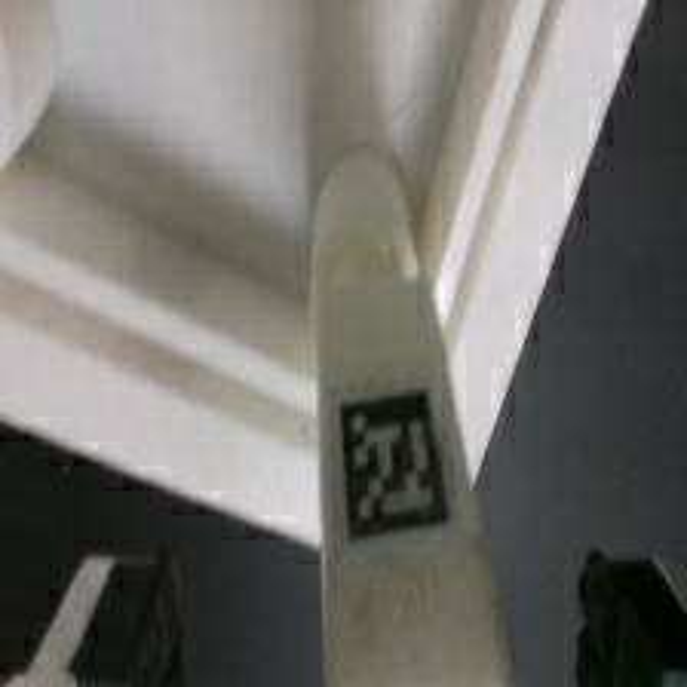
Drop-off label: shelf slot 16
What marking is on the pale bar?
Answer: a black-and-white square-patterned tag
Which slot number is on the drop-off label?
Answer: 16
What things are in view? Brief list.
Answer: white panel with raised edges, pale bar with a tag, dark gripper tips, dark surface
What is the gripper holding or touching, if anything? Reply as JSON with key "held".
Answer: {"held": null}
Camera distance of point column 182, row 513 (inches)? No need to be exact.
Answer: 8 inches
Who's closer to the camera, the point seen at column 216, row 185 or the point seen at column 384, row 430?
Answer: the point seen at column 384, row 430
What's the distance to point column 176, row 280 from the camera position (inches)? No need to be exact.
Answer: 6 inches
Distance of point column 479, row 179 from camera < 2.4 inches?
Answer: no
